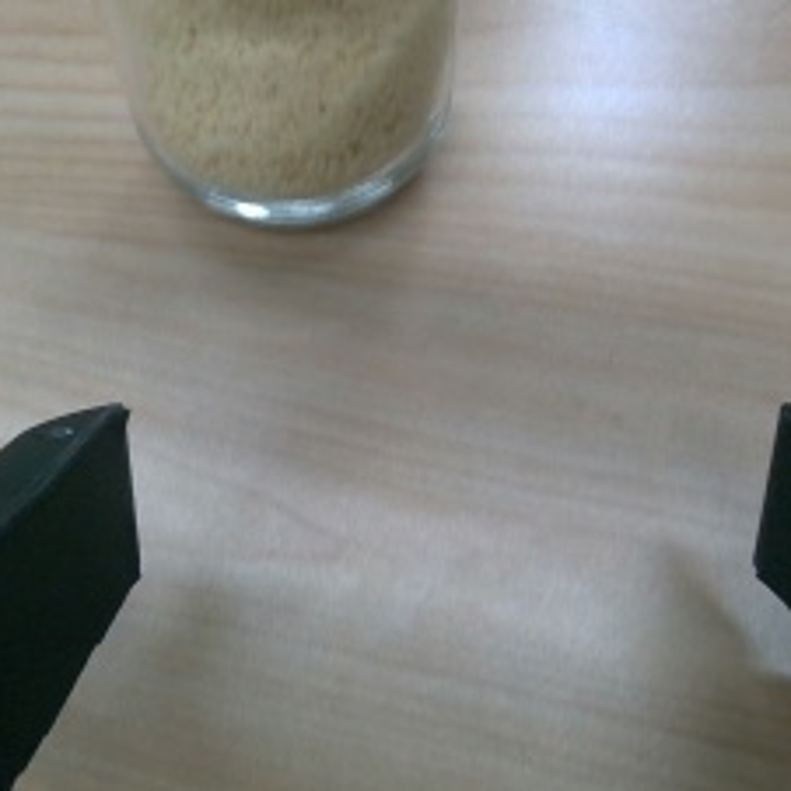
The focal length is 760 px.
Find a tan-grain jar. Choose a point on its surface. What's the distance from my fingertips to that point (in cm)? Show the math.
Where the fingertips would meet: at (443, 435), depth ≈ 11.2 cm
Tan-grain jar: at (281, 92), depth ≈ 12.1 cm
Ahead = object depth − fingertip depth = 12.1 − 11.2 = 0.9 cm
Right of the fingertips ≈ -2.5 cm
Down from the fingertips ≈ -5.4 cm
Straight-line distance = √(ahead² + right² + down²) = √(0.9² + (-2.5)² + (-5.4)²) = 6.0 cm
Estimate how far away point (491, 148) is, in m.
0.156
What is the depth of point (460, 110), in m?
0.162
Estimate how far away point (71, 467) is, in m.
0.075
